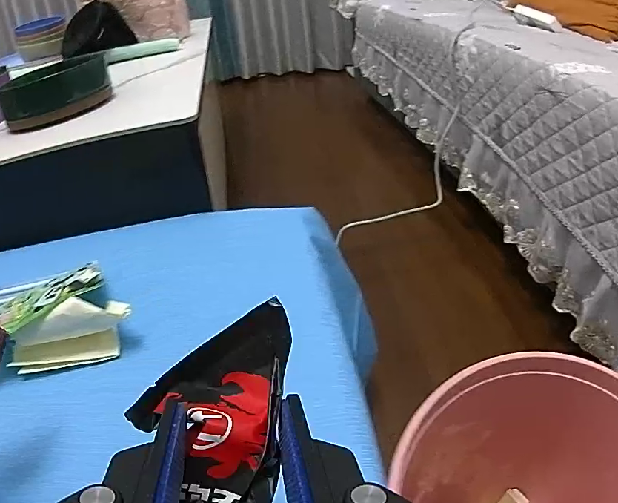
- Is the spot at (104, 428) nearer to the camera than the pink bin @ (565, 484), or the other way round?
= spot at (104, 428)
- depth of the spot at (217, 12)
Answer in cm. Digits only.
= 192.3
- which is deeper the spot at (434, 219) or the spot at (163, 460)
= spot at (434, 219)
